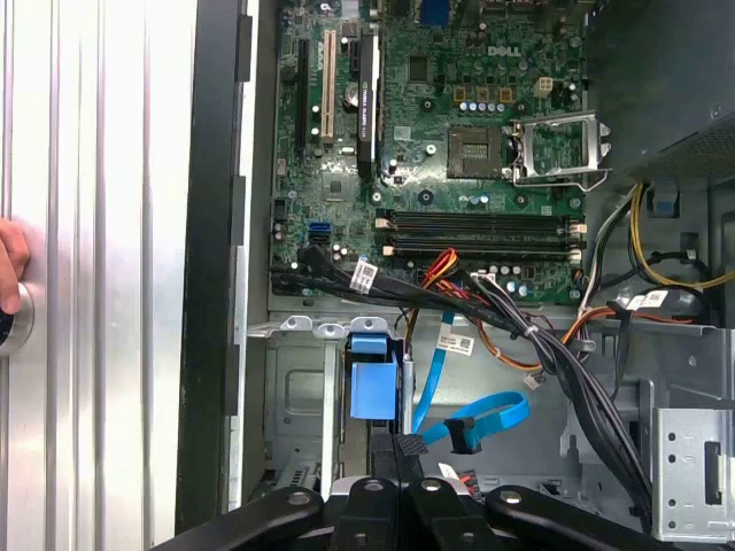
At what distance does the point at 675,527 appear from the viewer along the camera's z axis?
0.678 feet

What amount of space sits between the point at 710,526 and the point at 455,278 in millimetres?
184

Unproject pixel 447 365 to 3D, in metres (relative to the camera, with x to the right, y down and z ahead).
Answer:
(0.066, 0.069, 0.368)

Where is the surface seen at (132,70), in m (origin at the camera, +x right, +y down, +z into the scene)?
(-0.195, -0.177, 0.380)

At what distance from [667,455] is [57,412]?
0.427 metres

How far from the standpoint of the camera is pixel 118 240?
37.6 centimetres

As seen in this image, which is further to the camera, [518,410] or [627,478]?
[627,478]

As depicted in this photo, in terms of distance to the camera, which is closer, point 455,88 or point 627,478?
point 627,478

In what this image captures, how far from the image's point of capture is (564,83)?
1.182ft

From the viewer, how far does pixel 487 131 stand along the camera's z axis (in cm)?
35.8

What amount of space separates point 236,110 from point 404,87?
19.9cm

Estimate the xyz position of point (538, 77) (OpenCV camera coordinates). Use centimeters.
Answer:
(13.8, -16.2, 36.0)

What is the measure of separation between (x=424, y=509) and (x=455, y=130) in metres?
0.313

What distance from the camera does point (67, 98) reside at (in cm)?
37.9

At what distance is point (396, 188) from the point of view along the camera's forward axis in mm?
359

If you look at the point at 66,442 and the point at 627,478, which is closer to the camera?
the point at 627,478

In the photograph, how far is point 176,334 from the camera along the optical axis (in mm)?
374

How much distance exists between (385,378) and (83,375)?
291mm

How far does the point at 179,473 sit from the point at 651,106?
0.337 meters

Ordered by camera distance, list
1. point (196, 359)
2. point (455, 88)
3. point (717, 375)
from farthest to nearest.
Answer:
point (455, 88) → point (717, 375) → point (196, 359)

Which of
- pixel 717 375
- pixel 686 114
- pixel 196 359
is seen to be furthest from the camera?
pixel 686 114

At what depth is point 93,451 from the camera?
371mm

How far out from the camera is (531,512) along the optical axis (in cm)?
10.2
